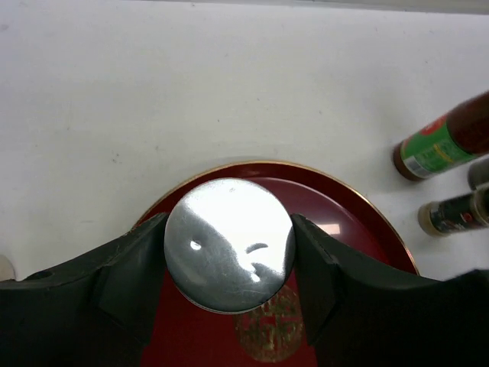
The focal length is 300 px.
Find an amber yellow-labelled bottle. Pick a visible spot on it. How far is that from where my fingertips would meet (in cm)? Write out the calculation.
Where the fingertips would meet: pixel (229, 221), depth ≈ 14.9 cm
Amber yellow-labelled bottle: pixel (455, 139), depth ≈ 27.0 cm
Forward = object depth - fingertip depth = 27.0 - 14.9 = 12.1 cm
Right of the fingertips ≈ 20.3 cm
Down from the fingertips ≈ -6.1 cm
Total distance = sqrt(forward^2 + right^2 + down^2) = sqrt(12.1^2 + 20.3^2 + (-6.1)^2) = 24.4 cm
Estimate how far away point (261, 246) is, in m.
0.121
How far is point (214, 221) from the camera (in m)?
0.123
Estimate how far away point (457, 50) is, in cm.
42.0
